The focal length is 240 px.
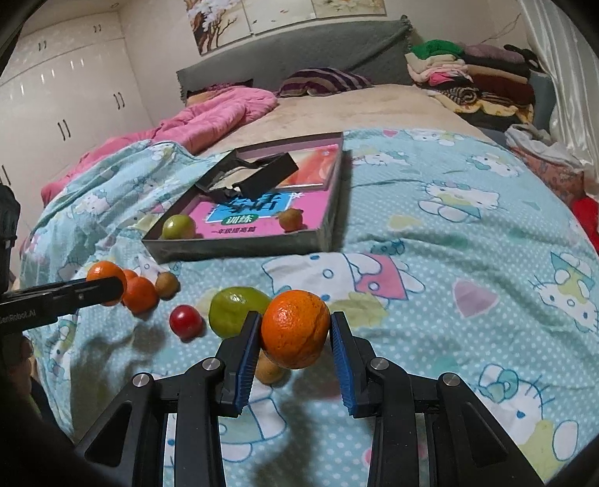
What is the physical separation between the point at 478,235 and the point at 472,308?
0.079m

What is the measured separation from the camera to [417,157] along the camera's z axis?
12.99 inches

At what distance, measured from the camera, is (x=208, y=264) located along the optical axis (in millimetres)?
221

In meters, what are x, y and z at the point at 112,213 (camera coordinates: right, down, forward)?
(-0.393, -0.069, 0.392)

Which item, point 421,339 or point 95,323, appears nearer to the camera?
point 421,339

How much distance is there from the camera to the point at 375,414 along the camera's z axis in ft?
0.194

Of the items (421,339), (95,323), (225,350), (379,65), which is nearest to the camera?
(225,350)

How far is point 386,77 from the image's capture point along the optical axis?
1465mm

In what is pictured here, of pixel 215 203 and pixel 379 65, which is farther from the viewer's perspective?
pixel 379 65

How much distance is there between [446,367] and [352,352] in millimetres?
83

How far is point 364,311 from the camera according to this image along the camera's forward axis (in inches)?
5.88

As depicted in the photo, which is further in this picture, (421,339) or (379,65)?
(379,65)

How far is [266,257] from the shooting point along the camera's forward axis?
20.2 cm

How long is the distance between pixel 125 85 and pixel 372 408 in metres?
3.327

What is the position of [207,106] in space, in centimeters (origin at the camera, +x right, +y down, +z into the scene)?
(-56.7, -86.0, 124.1)

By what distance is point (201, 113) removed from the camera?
124.8 centimetres

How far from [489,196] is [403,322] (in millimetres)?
210

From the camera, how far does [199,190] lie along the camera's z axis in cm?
35.6

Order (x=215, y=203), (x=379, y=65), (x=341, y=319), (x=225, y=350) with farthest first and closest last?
(x=379, y=65) > (x=215, y=203) > (x=341, y=319) > (x=225, y=350)

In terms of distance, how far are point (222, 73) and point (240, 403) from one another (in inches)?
95.38

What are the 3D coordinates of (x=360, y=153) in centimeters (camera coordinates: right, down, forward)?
(10.1, -15.1, 37.6)

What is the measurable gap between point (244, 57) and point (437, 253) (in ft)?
7.476

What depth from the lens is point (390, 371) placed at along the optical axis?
0.223 feet
